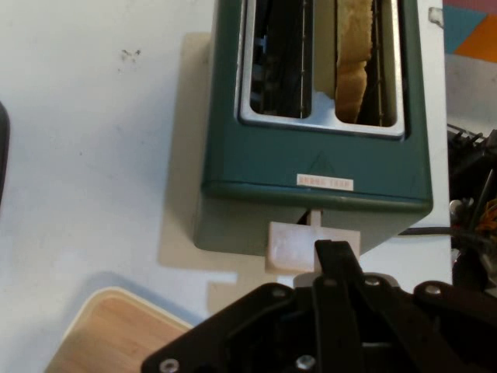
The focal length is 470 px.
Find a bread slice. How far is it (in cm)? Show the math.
Position in the image: (354, 15)
Edges: (337, 61), (366, 61)
Apparent span = 366 - 337 = 29 px
Actual span ~ 1.5 cm
Distance from the camera = focal length * actual span / apparent span = 470 * 1.5 / 29 = 24.3 cm
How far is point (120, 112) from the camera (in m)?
0.41
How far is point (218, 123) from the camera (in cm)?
25.1
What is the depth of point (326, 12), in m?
0.28
